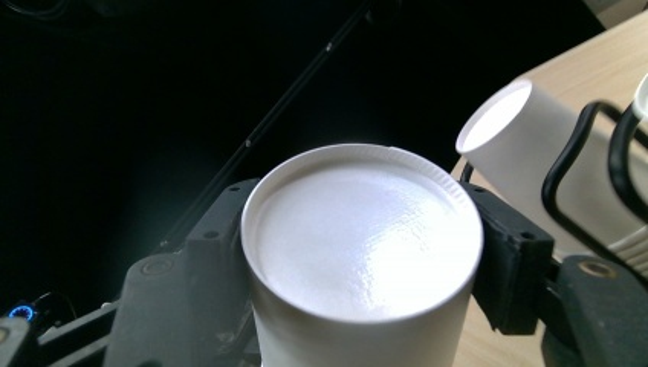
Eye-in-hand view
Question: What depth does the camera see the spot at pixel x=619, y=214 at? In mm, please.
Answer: 171 mm

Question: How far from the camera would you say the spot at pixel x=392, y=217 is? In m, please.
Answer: 0.09 m

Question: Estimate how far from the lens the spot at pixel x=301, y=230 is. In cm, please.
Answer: 8 cm

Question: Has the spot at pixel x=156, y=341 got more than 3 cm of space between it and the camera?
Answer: yes

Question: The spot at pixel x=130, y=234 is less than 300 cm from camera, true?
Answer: yes

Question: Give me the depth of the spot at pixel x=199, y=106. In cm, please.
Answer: 118 cm

